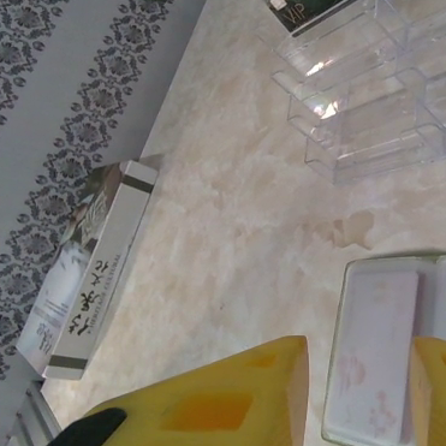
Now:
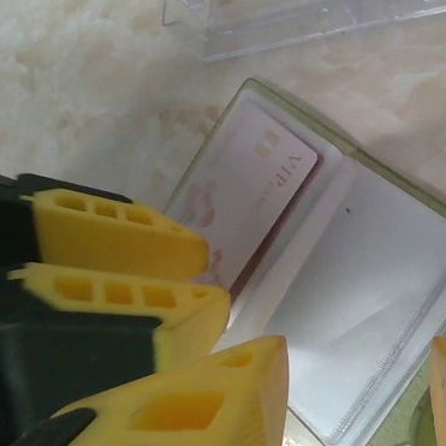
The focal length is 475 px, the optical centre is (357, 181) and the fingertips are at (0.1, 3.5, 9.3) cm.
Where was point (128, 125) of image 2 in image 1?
[280, 234]
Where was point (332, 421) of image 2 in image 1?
out of view
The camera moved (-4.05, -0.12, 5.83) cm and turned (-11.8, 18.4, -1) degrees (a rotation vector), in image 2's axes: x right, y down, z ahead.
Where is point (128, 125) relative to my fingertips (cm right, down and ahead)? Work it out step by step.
Match in image 1: (280, 234)
Lens distortion: small, but the point shifts too little to triangulate reliably
Depth ≈ 28.6 cm
Right of the camera = (x - centre x) × depth / focal length = (128 - 357) × 28.6 / 475 = -13.8 cm
Down from the camera = (y - centre y) × depth / focal length = (125 - 181) × 28.6 / 475 = -3.4 cm
Offset = (right, down, depth) - fingertips = (-13.8, -3.4, 28.6) - (0.1, 3.5, 9.3) = (-13.9, -6.9, 19.3) cm
Would the fingertips close on that exact spot? no
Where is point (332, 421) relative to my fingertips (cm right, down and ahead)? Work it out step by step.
Match in image 1: out of view, so can't triangulate
Depth ≈ 18.1 cm
Right of the camera = (x - centre x) × depth / focal length = (332 - 357) × 18.1 / 475 = -1.0 cm
Down from the camera = (y - centre y) × depth / focal length = (421 - 181) × 18.1 / 475 = 9.1 cm
Offset = (right, down, depth) - fingertips = (-1.0, 9.1, 18.1) - (0.1, 3.5, 9.3) = (-1.1, 5.6, 8.8) cm
Would the fingertips close on that exact spot? no
